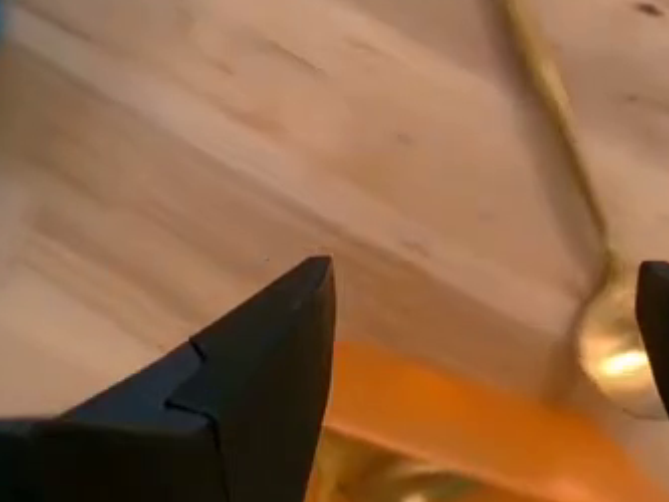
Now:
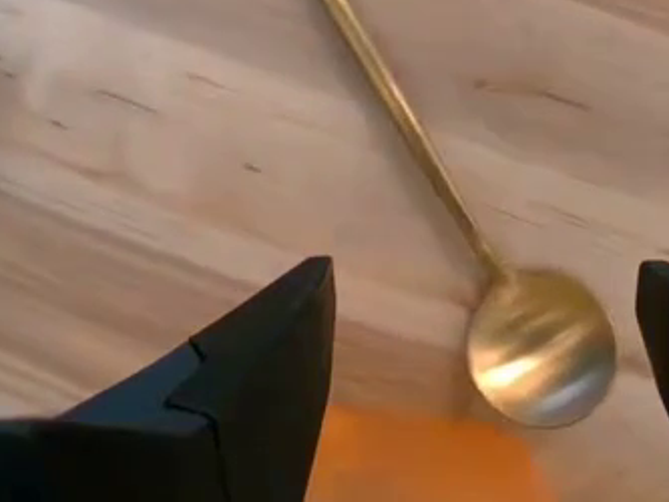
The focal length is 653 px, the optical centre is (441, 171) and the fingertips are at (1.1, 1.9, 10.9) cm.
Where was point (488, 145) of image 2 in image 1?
[629, 154]
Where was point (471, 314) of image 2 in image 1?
[582, 306]
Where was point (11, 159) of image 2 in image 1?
[168, 93]
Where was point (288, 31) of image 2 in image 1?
[456, 16]
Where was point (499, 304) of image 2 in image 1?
[610, 300]
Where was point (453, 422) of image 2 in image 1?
[550, 406]
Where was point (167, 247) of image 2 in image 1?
[302, 199]
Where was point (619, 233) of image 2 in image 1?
out of view
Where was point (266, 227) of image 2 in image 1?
[400, 194]
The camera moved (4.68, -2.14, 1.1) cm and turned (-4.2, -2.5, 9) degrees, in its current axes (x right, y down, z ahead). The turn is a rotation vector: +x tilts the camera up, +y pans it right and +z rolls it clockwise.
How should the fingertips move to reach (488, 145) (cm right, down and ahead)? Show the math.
In image 1: (629, 154)
Lens distortion: small
Without the rotation = (629, 154) rotated by (4.2, 2.5, -9) degrees = (653, 73)
Shift in x = 653 - 488 = 165 px
Pixels from centre = 653 - 441 = 212 px
Depth = (focal length × move right - pixels from centre × move ahead) / shift = (653 × 4.68 - 212 × 1.1) / 165 = (3056.04 - 233.2) / 165 = 2822.84 / 165 = 17.1 cm
Right of the camera = (x - centre x) × depth / focal length = (488 - 441) × 17.1 / 653 = 1.2 cm
Down from the camera = (y - centre y) × depth / focal length = (145 - 171) × 17.1 / 653 = -0.7 cm
From the fingertips = (right, down, depth) - fingertips = (1.2, -0.7, 17.1) - (1.1, 1.9, 10.9) = (0.1, -2.6, 6.2) cm
Would the fingertips close on that exact spot? no
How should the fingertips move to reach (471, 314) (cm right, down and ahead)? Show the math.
In image 1: (582, 306)
Lens distortion: small
Without the rotation = (582, 306) rotated by (4.2, 2.5, -9) degrees = (626, 232)
Shift in x = 626 - 471 = 155 px
Pixels from centre = 626 - 441 = 185 px
Depth = (focal length × move right - pixels from centre × move ahead) / shift = (653 × 4.68 - 185 × 1.1) / 155 = (3056.04 - 203.5) / 155 = 2852.54 / 155 = 18.4 cm
Right of the camera = (x - centre x) × depth / focal length = (471 - 441) × 18.4 / 653 = 0.8 cm
Down from the camera = (y - centre y) × depth / focal length = (314 - 171) × 18.4 / 653 = 4.0 cm
From the fingertips = (right, down, depth) - fingertips = (0.8, 4.0, 18.4) - (1.1, 1.9, 10.9) = (-0.3, 2.1, 7.5) cm
Would the fingertips close on that exact spot? no
